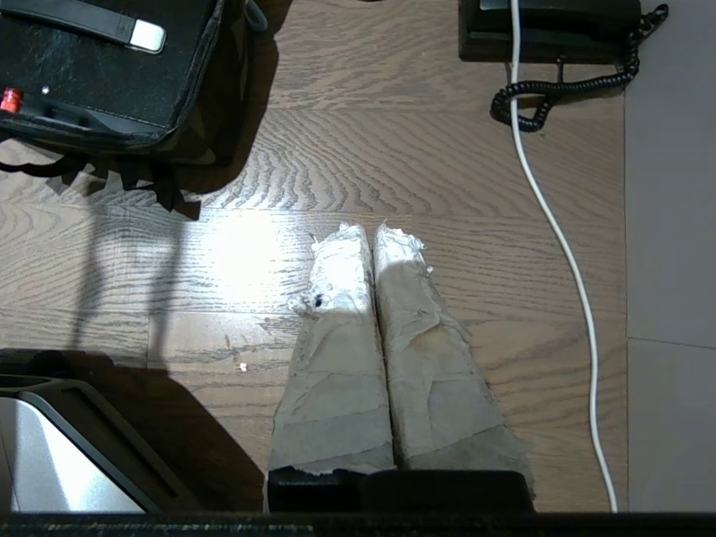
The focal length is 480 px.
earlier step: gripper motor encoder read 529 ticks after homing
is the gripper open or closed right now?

closed, or very nearly

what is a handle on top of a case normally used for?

carrying or lifting it

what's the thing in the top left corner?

a black case or bag with a handle

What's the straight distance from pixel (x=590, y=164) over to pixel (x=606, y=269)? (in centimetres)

13.8

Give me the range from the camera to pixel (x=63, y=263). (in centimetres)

58.9

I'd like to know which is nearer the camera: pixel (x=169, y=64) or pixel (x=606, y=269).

pixel (x=169, y=64)

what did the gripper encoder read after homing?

It read 529 ticks after homing.

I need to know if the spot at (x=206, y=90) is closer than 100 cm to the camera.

Yep

